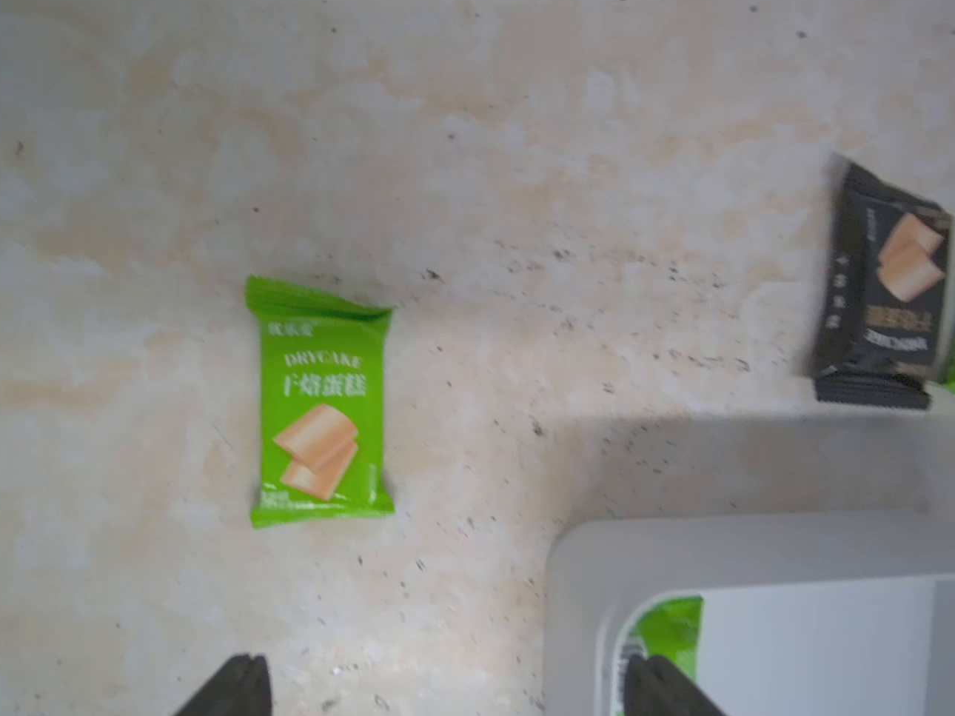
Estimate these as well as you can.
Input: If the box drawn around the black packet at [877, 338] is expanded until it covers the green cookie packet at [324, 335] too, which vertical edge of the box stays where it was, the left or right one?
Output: right
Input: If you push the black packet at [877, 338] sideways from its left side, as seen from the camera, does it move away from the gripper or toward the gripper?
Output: away from the gripper
